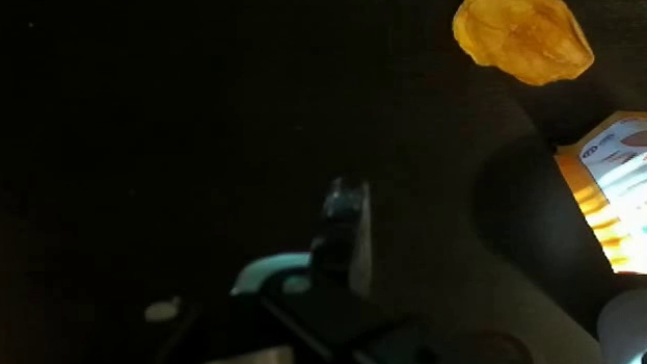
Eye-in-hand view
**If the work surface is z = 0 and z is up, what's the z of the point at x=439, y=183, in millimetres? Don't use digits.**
Zero millimetres

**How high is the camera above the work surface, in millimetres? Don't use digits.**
Four hundred eighty-two millimetres

